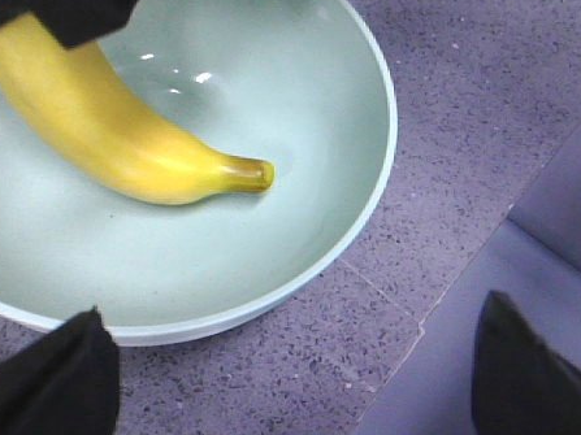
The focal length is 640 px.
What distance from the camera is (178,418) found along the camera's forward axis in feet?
0.913

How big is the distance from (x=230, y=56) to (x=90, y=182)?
0.094 metres

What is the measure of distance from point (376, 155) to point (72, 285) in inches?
5.54

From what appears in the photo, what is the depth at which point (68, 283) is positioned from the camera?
0.277 metres

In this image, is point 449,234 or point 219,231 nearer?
point 219,231

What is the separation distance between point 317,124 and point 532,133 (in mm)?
157

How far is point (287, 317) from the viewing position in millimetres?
307

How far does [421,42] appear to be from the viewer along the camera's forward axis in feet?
1.342

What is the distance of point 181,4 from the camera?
318 mm

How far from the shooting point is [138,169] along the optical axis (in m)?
0.275

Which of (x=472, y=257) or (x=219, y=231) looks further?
(x=472, y=257)

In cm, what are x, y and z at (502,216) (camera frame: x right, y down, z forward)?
(11.9, -0.1, 35.5)

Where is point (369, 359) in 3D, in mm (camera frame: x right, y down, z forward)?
(38, 68, 304)

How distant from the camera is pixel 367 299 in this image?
12.53 inches

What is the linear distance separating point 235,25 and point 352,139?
9.0 cm

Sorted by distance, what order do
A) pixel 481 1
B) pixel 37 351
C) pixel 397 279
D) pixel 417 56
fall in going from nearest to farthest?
1. pixel 37 351
2. pixel 397 279
3. pixel 417 56
4. pixel 481 1

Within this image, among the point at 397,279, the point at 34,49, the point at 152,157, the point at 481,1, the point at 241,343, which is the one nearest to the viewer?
the point at 34,49

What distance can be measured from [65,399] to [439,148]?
0.310m

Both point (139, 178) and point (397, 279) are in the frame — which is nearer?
point (139, 178)

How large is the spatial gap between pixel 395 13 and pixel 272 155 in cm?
16.2

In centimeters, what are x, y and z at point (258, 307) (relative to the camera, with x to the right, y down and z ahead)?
(-1.1, 2.9, 20.7)

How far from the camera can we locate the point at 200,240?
308 millimetres

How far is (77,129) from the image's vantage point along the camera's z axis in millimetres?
264
